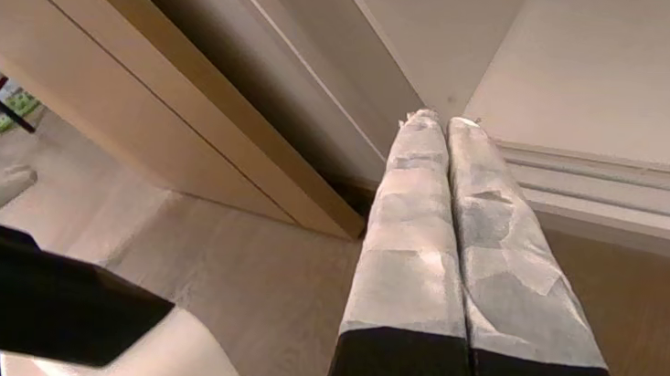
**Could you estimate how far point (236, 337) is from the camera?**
1.224 metres

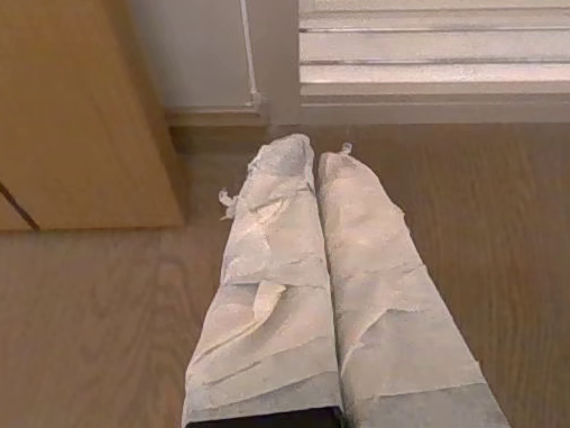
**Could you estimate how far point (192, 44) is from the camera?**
0.687 metres

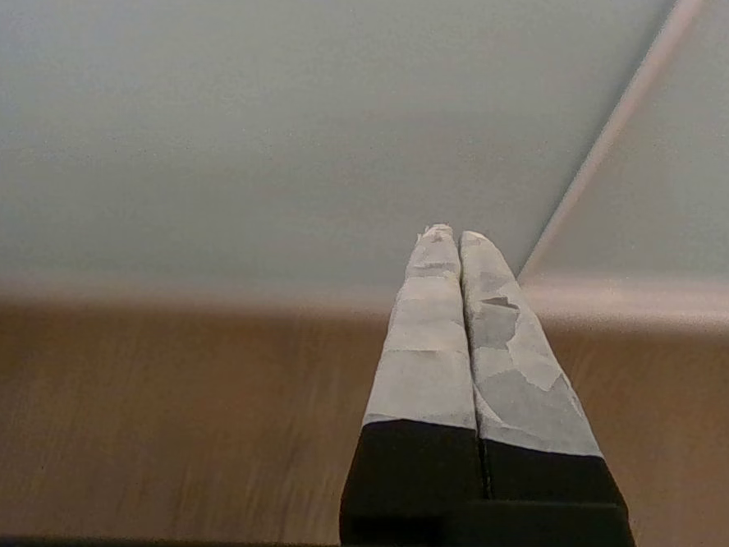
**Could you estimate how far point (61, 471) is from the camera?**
0.781 metres

